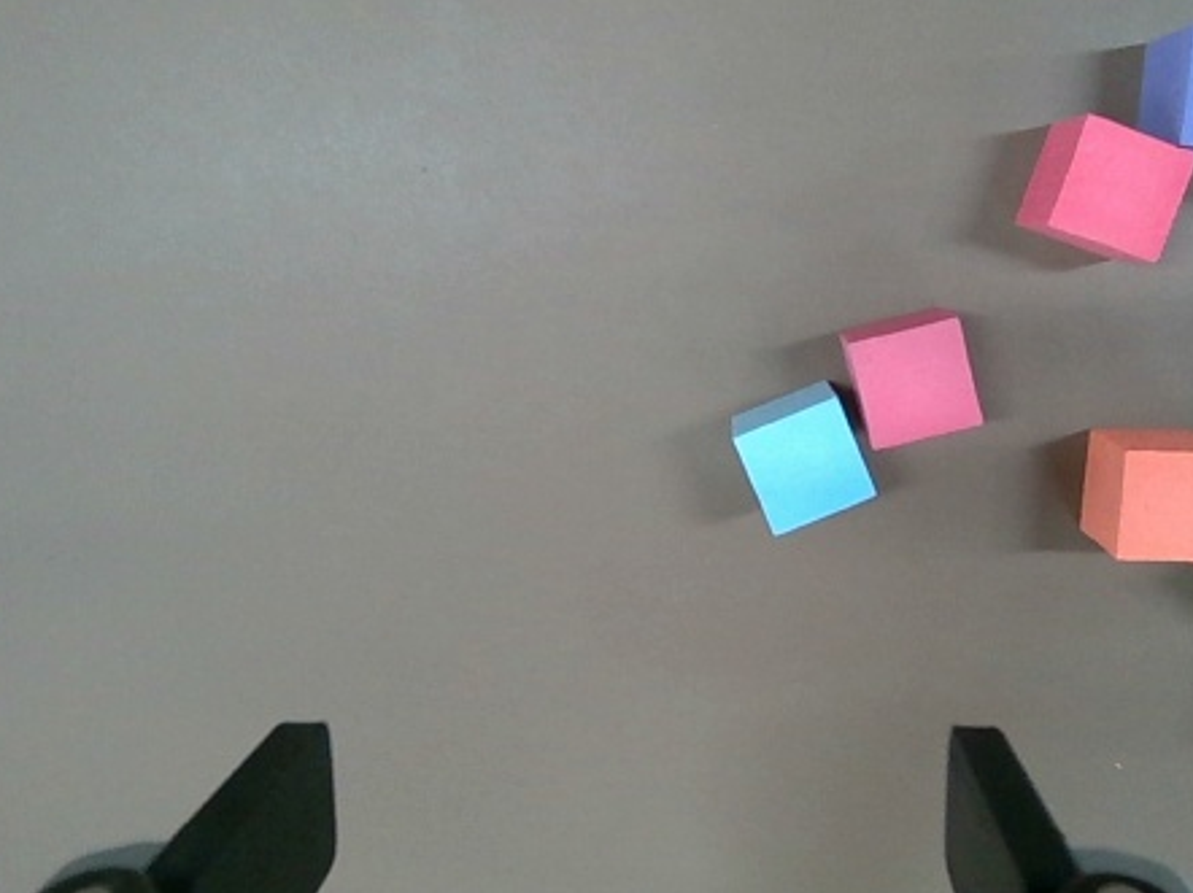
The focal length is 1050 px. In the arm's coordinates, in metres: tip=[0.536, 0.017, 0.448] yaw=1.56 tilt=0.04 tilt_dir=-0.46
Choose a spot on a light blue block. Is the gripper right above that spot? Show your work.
Light blue block: at (794, 441)
Going straight down, the gripper lands at: (701, 402)
Offset right in the image ~ 0.051 m
Offset up in the image ~ -0.014 m
Image right, in the arm's axes = (cos(yaw), sin(yaw)) = (cos(1.56), sin(1.56)) = (0.011, 1.000)
Image up, in the arm's axes = (-sin(yaw), cos(yaw)) = (-1.000, 0.011)
Move = offset right * image right + offset up * image up = 0.051 * (0.011, 1.000) + (-0.014) * (-1.000, 0.011) = (0.015, 0.051) m
Goal = tip + move = (0.536, 0.017) + (0.015, 0.051) = (0.551, 0.068) m
Distance to move = sqrt(0.015**2 + 0.051**2) = 0.053 m
Lined up (within 0.02 m)? 0.053 >= 0.02, so no
